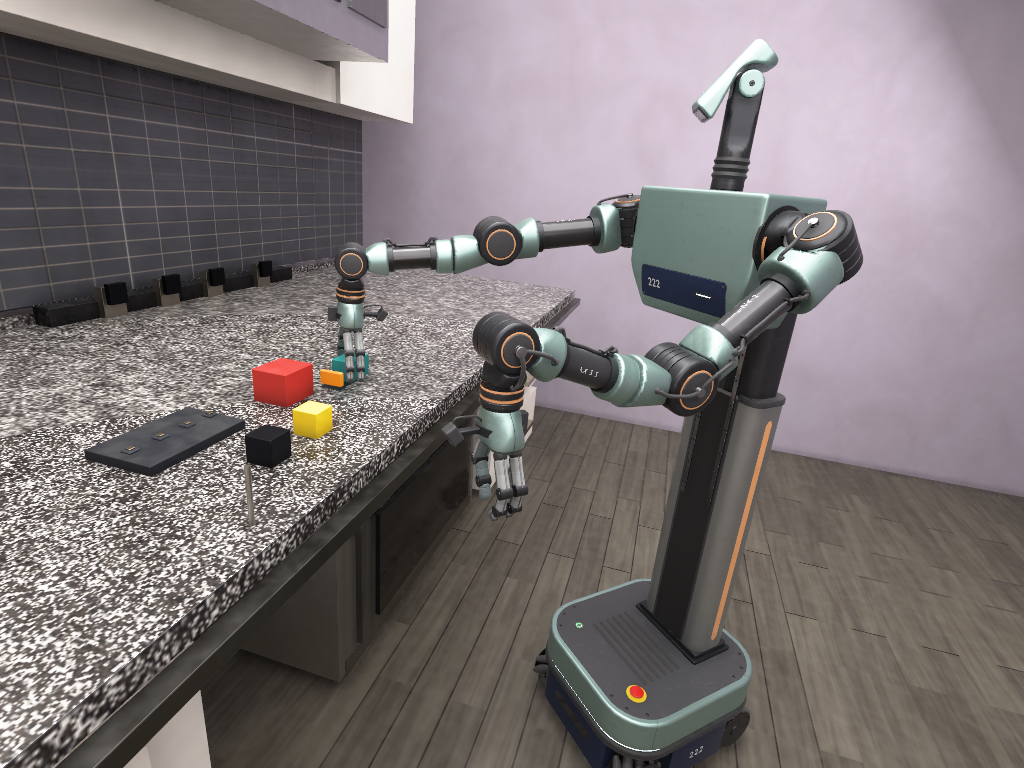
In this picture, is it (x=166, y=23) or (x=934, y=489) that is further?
(x=934, y=489)

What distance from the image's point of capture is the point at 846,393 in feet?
10.21

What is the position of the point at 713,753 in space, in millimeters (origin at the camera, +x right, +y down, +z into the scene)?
(517, 947, 1419)

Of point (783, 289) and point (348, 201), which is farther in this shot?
point (348, 201)

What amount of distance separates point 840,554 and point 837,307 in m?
1.35

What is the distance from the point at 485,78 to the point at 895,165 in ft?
7.17

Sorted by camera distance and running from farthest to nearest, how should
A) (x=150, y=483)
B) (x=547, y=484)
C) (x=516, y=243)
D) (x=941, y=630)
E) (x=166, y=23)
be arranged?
(x=547, y=484) → (x=941, y=630) → (x=166, y=23) → (x=516, y=243) → (x=150, y=483)

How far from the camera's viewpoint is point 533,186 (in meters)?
3.25

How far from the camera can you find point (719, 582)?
1359mm

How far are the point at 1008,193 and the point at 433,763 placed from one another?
11.178 ft

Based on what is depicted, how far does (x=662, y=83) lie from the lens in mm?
2907

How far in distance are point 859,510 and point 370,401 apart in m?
2.61

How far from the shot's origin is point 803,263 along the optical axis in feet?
2.78

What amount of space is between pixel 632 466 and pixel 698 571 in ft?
5.23

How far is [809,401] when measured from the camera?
318.2cm

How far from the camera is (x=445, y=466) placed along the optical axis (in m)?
1.98

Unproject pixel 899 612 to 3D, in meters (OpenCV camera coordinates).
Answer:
(1.434, 0.845, 2.048)

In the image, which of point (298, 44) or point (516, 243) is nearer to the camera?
point (516, 243)

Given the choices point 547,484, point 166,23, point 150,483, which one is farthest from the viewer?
point 547,484

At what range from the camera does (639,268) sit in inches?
47.04

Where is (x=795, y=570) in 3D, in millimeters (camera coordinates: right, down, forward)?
(1144, 752, 2233)

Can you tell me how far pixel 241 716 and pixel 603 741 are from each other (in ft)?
3.06

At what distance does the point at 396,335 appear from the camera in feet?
5.56
